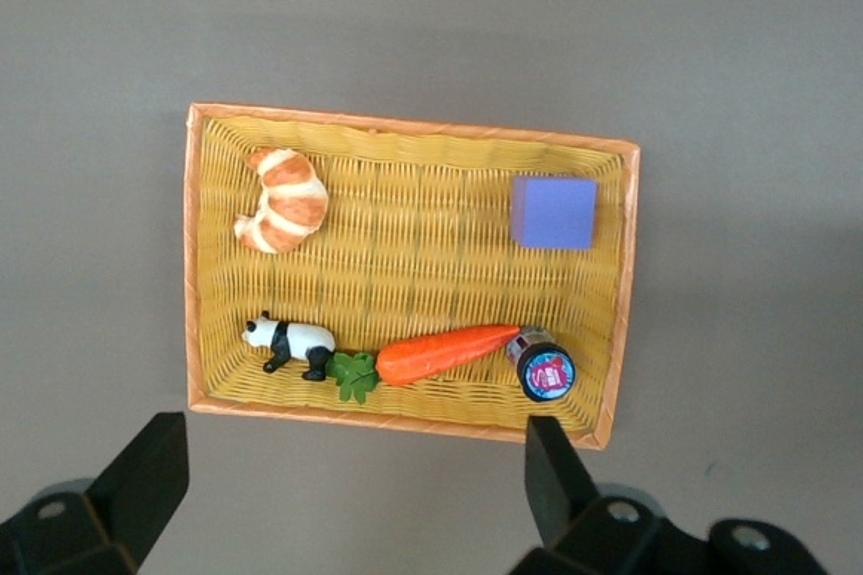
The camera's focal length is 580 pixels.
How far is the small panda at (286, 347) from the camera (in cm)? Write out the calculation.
Physical size ≈ 8.8 cm
Edges: (242, 334), (329, 360)
Size in the image = sqrt((329 - 242)^2 + (360 - 334)^2) = 91 px
Distance = focal length * physical size / size in the image = 580 * 8.8 / 91 = 56.1 cm
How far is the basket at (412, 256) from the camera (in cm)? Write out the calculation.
Physical size ≈ 39.7 cm
Edges: (186, 255), (628, 295)
Size in the image = sqrt((628 - 186)^2 + (295 - 255)^2) = 444 px
Distance = focal length * physical size / size in the image = 580 * 39.7 / 444 = 51.9 cm
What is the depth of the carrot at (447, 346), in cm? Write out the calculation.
Physical size ≈ 14.0 cm
Edges: (377, 370), (512, 325)
Size in the image = sqrt((512 - 377)^2 + (370 - 325)^2) = 142 px
Distance = focal length * physical size / size in the image = 580 * 14.0 / 142 = 57.2 cm
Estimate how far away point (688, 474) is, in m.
0.605
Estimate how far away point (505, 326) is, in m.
0.569
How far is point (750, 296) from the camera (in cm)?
57.8
